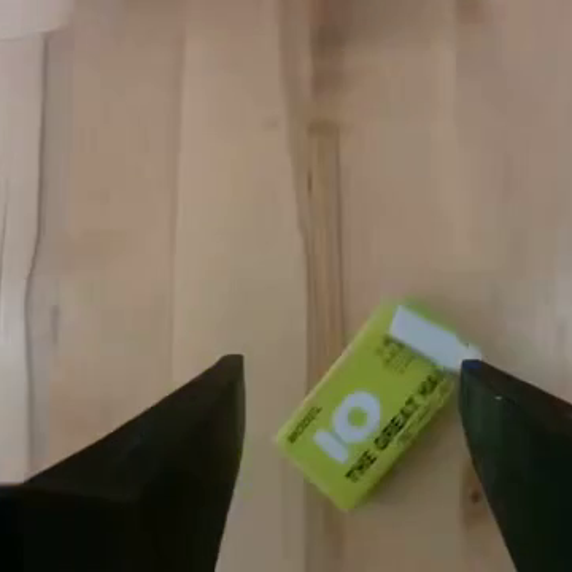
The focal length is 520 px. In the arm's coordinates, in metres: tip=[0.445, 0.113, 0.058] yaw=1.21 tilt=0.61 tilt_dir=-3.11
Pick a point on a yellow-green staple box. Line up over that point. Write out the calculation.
Yellow-green staple box: pixel (371, 407)
Spot straight below the gripper: (375, 385)
Gap right in the image: about -0.001 m
Gap up in the image: about -0.006 m
Image right, in the arm's axes = (cos(yaw), sin(yaw)) = (cos(1.21), sin(1.21)) = (0.353, 0.936)
Image up, in the arm's axes = (-sin(yaw), cos(yaw)) = (-0.936, 0.353)
Move = gap right * image right + gap up * image up = -0.001 * (0.353, 0.936) + (-0.006) * (-0.936, 0.353) = (0.005, -0.003) m
Goal = tip + move = (0.445, 0.113) + (0.005, -0.003) = (0.450, 0.110) m
Length of the move = sqrt(0.005^2 + (-0.003)^2) = 0.006 m
Lined up already (within 0.02 m)? 0.006 < 0.02, so yes
